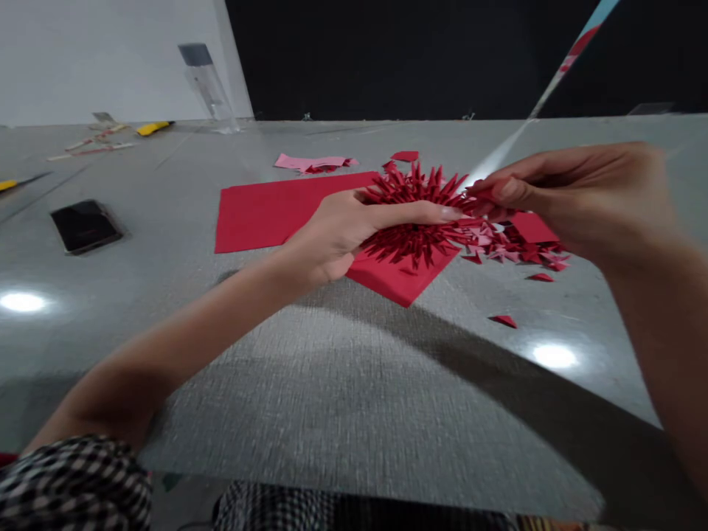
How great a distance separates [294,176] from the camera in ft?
1.533

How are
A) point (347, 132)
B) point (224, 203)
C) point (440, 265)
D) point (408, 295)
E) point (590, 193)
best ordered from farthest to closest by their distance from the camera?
point (347, 132)
point (224, 203)
point (440, 265)
point (408, 295)
point (590, 193)

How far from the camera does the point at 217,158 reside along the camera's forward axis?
503mm

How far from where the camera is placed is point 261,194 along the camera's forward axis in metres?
0.424

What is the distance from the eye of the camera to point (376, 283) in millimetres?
303

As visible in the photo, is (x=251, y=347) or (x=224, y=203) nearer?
(x=251, y=347)

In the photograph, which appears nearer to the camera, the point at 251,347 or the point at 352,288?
the point at 251,347

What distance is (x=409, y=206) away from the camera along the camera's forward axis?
0.475 ft

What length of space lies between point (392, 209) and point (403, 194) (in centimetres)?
3.3

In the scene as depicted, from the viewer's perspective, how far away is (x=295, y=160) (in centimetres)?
49.2

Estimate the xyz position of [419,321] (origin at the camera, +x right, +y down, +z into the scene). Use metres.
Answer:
(0.073, 0.085, 0.274)

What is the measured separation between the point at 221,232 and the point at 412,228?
31.9 centimetres

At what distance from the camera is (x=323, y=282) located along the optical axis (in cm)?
16.0

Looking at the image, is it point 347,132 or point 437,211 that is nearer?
point 437,211

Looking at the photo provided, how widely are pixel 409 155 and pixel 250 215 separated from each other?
1.252 feet

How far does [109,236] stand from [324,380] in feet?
1.423

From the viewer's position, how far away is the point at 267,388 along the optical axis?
0.216 metres

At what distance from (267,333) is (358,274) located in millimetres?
147

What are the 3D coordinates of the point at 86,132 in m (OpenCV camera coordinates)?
(-0.765, -0.505, 0.585)

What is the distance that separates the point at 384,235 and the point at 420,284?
15.3cm

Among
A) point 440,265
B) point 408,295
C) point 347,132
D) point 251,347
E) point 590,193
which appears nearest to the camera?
point 590,193

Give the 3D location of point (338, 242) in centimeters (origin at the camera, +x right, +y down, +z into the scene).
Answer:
(-1.0, -1.9, 14.1)

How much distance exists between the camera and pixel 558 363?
0.257 m
